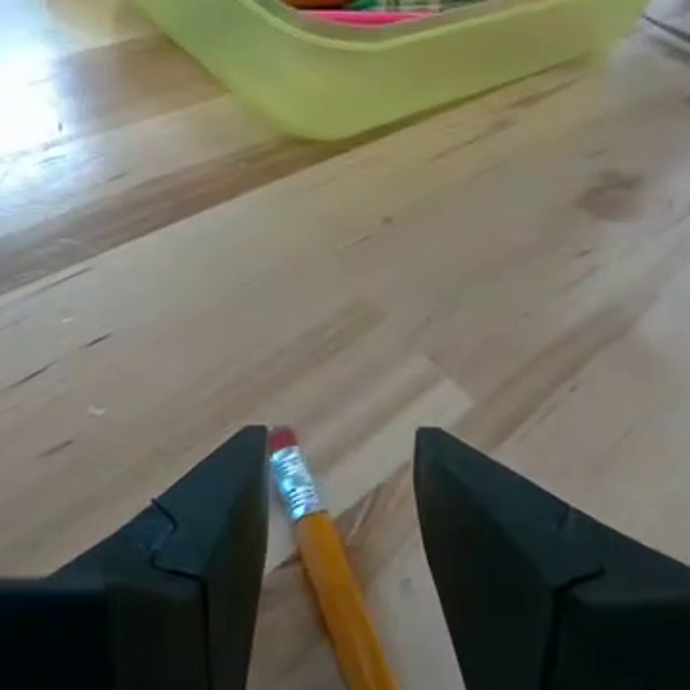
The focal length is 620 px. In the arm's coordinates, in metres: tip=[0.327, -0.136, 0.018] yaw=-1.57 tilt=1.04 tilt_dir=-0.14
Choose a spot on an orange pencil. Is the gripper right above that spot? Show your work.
Orange pencil: at (323, 560)
Where the gripper would land: (318, 511)
Error right in the image ~ 0.001 m
Error up in the image ~ -0.010 m
Image right, in the arm's axes = (cos(yaw), sin(yaw)) = (cos(-1.57), sin(-1.57)) = (0.001, -1.000)
Image up, in the arm's axes = (-sin(yaw), cos(yaw)) = (1.000, 0.001)
Move = error right * image right + error up * image up = 0.001 * (0.001, -1.000) + (-0.010) * (1.000, 0.001) = (-0.010, -0.001) m
Target = tip + move = (0.327, -0.136) + (-0.010, -0.001) = (0.317, -0.137) m
Distance to move = sqrt((-0.010)**2 + (-0.001)**2) = 0.010 m
Lined up (within 0.02 m)? 0.010 < 0.02, so yes
